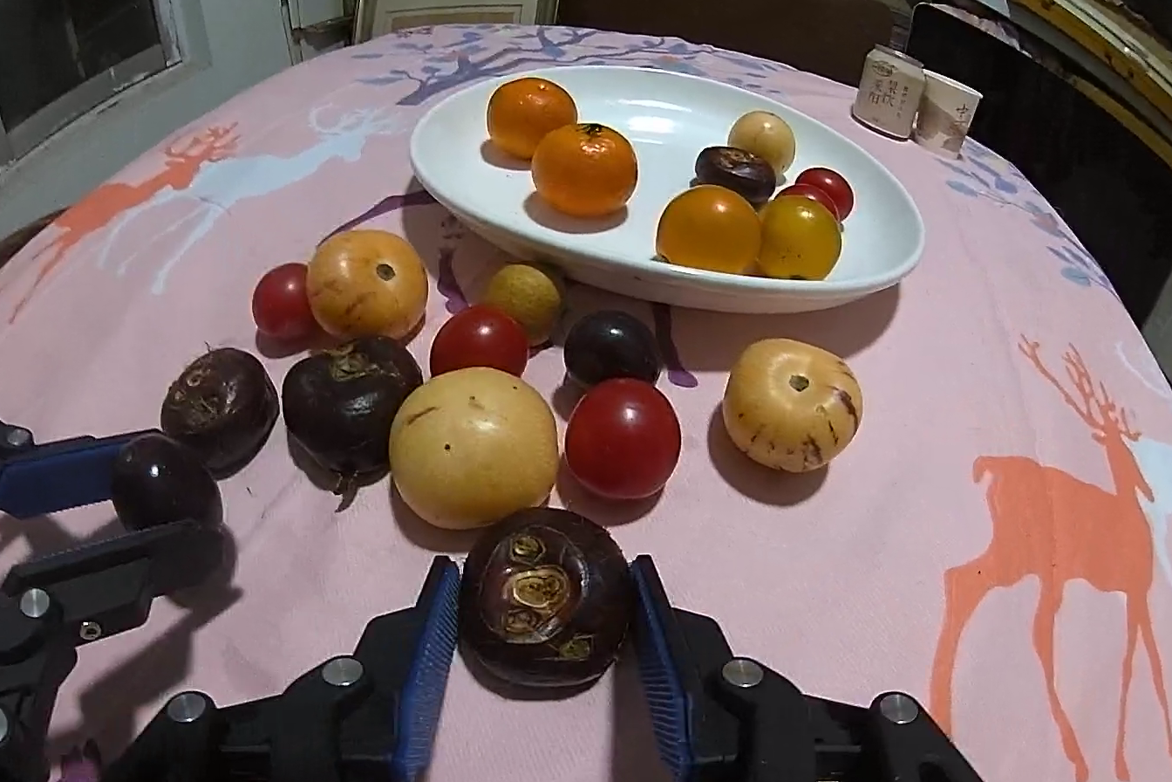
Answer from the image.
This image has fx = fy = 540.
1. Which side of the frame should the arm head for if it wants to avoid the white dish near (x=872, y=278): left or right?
left
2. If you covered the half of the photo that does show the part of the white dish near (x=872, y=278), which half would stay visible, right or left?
left
